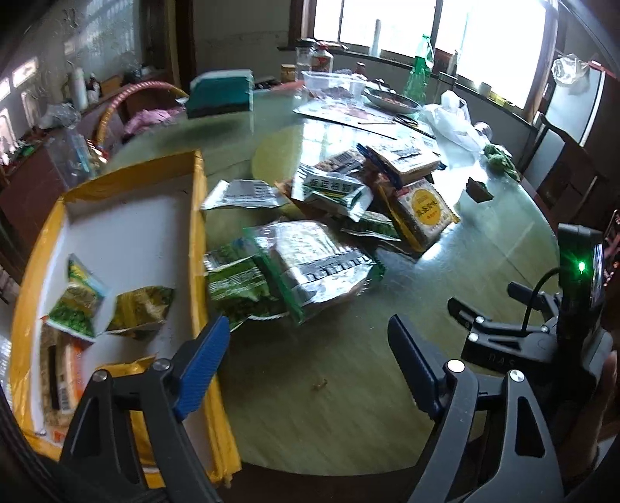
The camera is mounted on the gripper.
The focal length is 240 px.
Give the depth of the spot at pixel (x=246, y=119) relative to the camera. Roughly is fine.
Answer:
430 millimeters
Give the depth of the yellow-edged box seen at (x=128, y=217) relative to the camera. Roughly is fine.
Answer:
219 millimeters
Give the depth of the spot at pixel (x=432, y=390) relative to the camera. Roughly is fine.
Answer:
62 millimeters
